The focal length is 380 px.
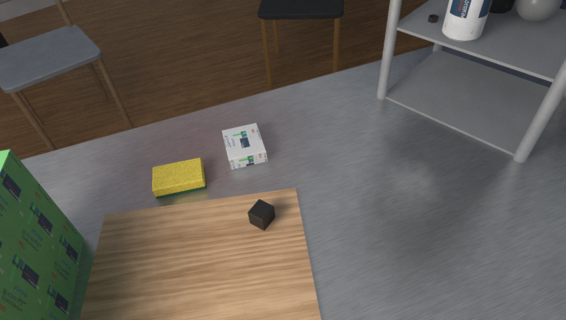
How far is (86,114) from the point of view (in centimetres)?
221.2

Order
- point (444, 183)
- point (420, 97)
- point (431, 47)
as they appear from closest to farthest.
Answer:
point (444, 183), point (420, 97), point (431, 47)

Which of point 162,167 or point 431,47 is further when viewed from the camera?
point 431,47

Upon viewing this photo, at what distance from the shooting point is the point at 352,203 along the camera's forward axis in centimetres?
61.8

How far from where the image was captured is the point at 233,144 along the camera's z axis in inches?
27.27

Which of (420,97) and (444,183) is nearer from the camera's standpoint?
(444,183)

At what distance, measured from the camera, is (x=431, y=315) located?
19.18 inches

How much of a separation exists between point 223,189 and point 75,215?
24.9 centimetres

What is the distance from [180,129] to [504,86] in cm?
67.6

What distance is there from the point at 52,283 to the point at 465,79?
2.734ft

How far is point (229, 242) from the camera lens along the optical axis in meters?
0.58

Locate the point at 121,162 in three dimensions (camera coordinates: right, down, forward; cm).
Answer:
(-30.5, 0.4, 71.8)

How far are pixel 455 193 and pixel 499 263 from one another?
12.6cm

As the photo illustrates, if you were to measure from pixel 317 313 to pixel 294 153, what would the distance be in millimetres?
297

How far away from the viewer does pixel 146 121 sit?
2.13 meters

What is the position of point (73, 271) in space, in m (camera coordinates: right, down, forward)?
(-0.303, 0.162, 0.551)

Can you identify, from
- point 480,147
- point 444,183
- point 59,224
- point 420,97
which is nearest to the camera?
point 59,224

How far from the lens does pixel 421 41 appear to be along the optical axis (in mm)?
2523

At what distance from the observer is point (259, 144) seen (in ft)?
2.26

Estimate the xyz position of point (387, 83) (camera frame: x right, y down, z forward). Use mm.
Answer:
(211, -154, 771)

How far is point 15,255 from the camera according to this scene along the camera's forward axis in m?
0.43

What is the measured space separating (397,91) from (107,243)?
0.62 meters
